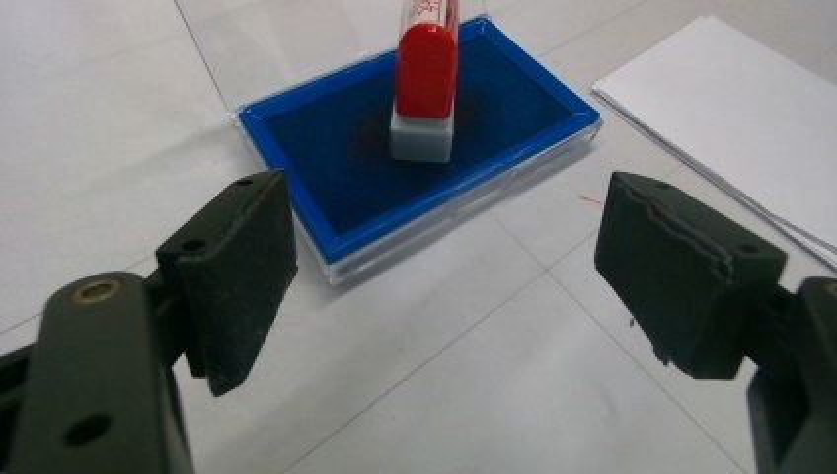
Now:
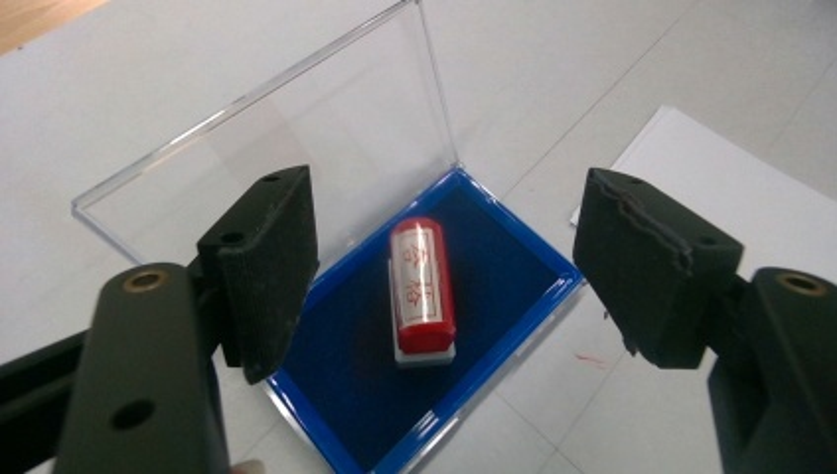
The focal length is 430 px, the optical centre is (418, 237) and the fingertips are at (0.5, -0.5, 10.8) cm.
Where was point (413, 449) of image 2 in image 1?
[390, 225]
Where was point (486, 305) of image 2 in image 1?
[493, 124]
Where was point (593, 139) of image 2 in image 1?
[626, 32]
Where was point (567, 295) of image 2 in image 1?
[579, 129]
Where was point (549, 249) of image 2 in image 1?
[566, 90]
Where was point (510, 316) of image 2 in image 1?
[516, 137]
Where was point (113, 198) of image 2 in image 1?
out of view
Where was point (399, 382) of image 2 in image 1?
[390, 170]
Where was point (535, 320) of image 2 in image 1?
[542, 142]
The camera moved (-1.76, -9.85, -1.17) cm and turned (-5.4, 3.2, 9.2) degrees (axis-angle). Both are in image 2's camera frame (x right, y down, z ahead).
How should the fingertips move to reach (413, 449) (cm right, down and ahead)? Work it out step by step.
Match in image 1: (390, 225)
Lens distortion: small
Without the rotation = (390, 225) rotated by (5.4, -3.2, -9.2) degrees = (361, 191)
Shift in y = 191 − 449 = -258 px
Pixels from centre = 191 − 237 = -46 px
Depth = (focal length × move down − pixels from centre × move ahead) ÷ shift = (430 × (-9.85) − (-46) × (-1.17)) ÷ (-258) = (-4235.5 − 53.82) ÷ (-258) = -4289.32 ÷ (-258) = 16.6 cm
Right of the camera = (x − centre x) × depth ÷ focal length = (413 − 418) × 16.6 ÷ 430 = -0.2 cm
Down from the camera = (y − centre y) × depth ÷ focal length = (449 − 237) × 16.6 ÷ 430 = 8.2 cm
From the fingertips = (right, down, depth) − fingertips = (-0.2, 8.2, 16.6) − (0.5, -0.5, 10.8) = (-0.7, 8.7, 5.8) cm
Between the fingers? no
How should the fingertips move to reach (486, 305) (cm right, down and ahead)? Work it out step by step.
Match in image 1: (493, 124)
Lens distortion: small
Without the rotation = (493, 124) rotated by (5.4, -3.2, -9.2) degrees = (448, 72)
Shift in y = 72 − 305 = -233 px
Pixels from centre = 72 − 237 = -165 px
Depth = (focal length × move down − pixels from centre × move ahead) ÷ shift = (430 × (-9.85) − (-165) × (-1.17)) ÷ (-233) = (-4235.5 − 193.05) ÷ (-233) = -4428.55 ÷ (-233) = 19.0 cm
Right of the camera = (x − centre x) × depth ÷ focal length = (486 − 418) × 19.0 ÷ 430 = 3.0 cm
Down from the camera = (y − centre y) × depth ÷ focal length = (305 − 237) × 19.0 ÷ 430 = 3.0 cm
From the fingertips = (right, down, depth) − fingertips = (3.0, 3.0, 19.0) − (0.5, -0.5, 10.8) = (2.5, 3.5, 8.2) cm
Between the fingers? no
